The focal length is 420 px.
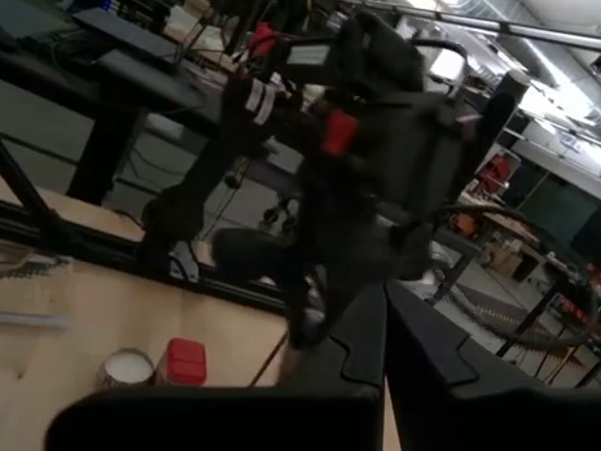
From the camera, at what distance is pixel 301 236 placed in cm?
34.4

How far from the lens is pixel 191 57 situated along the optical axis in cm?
146.2

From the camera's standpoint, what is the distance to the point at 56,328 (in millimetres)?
584

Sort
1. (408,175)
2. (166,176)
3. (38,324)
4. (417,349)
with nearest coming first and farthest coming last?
1. (417,349)
2. (408,175)
3. (38,324)
4. (166,176)

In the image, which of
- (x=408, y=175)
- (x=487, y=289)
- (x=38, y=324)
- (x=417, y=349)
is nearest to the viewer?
(x=417, y=349)

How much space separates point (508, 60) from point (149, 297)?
539.5cm

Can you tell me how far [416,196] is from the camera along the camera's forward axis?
27.2 cm

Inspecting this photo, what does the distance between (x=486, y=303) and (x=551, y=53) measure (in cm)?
290.6

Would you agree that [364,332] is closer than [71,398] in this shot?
Yes

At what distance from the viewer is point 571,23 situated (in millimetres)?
4043

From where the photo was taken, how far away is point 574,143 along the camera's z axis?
481.3cm

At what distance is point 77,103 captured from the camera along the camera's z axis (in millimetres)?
1045

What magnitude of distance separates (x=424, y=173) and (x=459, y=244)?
313.9 centimetres

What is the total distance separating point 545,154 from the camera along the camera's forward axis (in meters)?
4.956

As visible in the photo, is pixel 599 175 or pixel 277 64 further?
pixel 599 175

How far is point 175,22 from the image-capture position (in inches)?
87.64

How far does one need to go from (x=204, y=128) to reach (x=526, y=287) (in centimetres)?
555.6

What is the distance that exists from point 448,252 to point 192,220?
9.659 ft

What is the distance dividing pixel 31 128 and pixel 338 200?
9.869 feet

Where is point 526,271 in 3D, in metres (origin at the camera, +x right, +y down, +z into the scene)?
(3.057, 0.622, 5.386)

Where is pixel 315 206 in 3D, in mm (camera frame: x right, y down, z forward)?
(13, -15, 331)

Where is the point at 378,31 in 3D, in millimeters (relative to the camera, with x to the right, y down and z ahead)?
(61, -150, 321)

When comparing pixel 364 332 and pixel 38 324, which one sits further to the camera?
pixel 38 324
